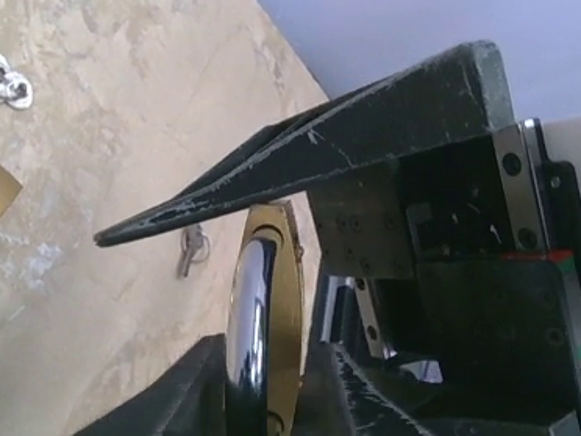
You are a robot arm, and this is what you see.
How much distance separates the camera from the spot at pixel column 456, row 421?
A: 15cm
B: 7cm
C: 10cm
D: 5cm
A: 15cm
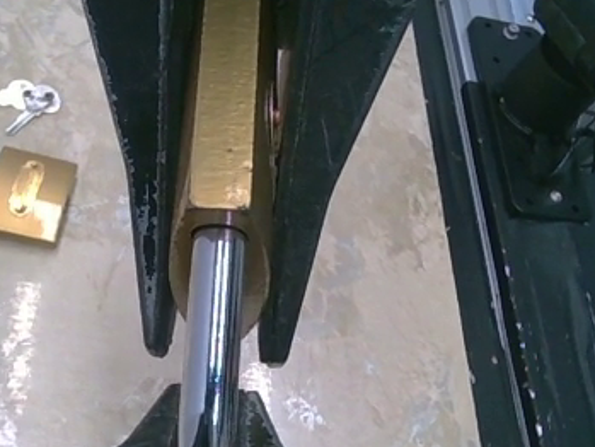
How much distance separates the camera from the spot at pixel column 212, row 0?
A: 17cm
B: 11cm
C: 4cm
D: 7cm
B: 11cm
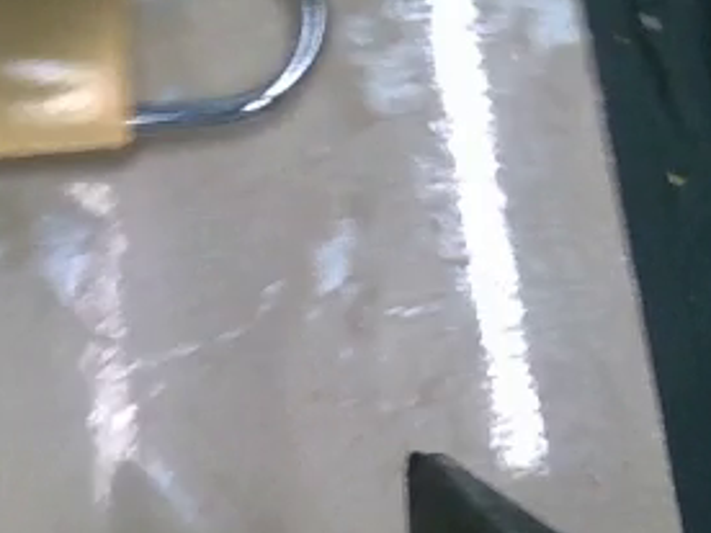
How much distance separates the camera from the spot at pixel column 570, row 158?
A: 14cm
B: 26cm
B: 26cm
